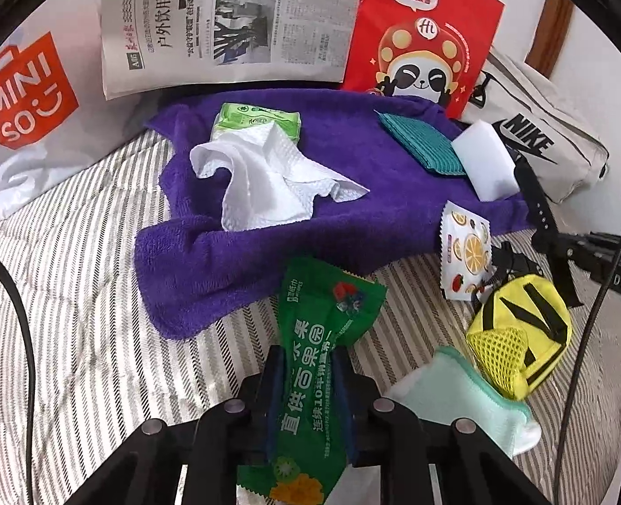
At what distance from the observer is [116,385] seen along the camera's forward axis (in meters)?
0.100

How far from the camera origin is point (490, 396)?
11.9 cm

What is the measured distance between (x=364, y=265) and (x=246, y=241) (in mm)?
73

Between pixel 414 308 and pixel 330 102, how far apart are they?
0.799 ft

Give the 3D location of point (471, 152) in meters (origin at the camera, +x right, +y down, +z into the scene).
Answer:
(0.174, -0.114, 0.246)

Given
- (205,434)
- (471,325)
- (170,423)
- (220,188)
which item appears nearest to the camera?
(205,434)

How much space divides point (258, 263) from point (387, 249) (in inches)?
3.11

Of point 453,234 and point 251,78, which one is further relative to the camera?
point 251,78

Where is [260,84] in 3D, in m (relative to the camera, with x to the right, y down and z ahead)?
(-0.053, -0.184, 0.251)

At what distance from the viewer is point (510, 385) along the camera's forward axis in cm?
11.0

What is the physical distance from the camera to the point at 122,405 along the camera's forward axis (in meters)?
0.095

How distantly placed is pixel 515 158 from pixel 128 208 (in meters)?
0.496

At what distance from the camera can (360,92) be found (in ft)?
0.950

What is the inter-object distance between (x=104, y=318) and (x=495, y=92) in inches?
21.59

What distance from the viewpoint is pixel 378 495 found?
8.5 cm

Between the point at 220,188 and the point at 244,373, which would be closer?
the point at 244,373

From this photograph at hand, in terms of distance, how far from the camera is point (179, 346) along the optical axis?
0.121 m

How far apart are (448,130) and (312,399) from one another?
0.358 metres

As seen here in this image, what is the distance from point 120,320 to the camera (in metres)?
0.122

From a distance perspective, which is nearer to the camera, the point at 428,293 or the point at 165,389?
the point at 165,389

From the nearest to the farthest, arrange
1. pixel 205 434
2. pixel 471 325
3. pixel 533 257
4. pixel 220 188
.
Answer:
1. pixel 205 434
2. pixel 471 325
3. pixel 220 188
4. pixel 533 257

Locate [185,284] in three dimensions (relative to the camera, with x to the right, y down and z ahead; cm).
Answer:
(-5.3, 1.3, 10.7)

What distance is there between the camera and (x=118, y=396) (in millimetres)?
96
